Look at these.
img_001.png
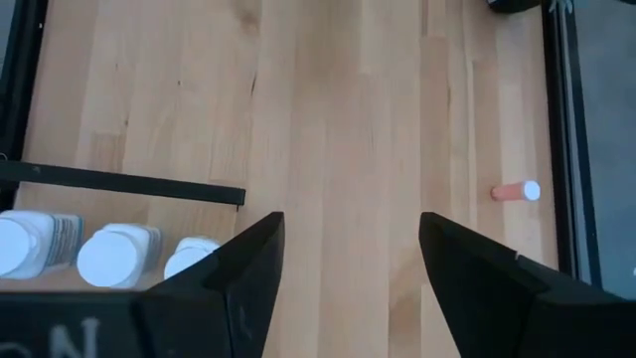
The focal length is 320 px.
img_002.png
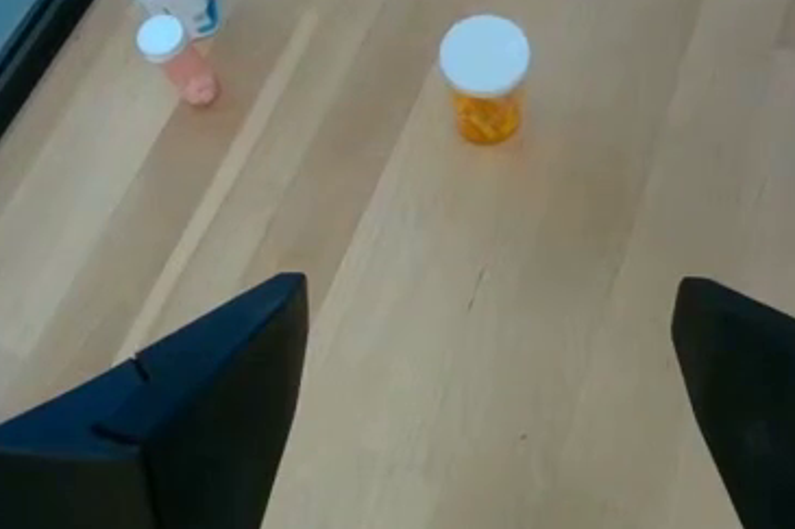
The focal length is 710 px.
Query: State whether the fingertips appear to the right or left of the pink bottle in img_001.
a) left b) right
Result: a
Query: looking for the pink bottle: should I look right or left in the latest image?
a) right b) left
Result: b
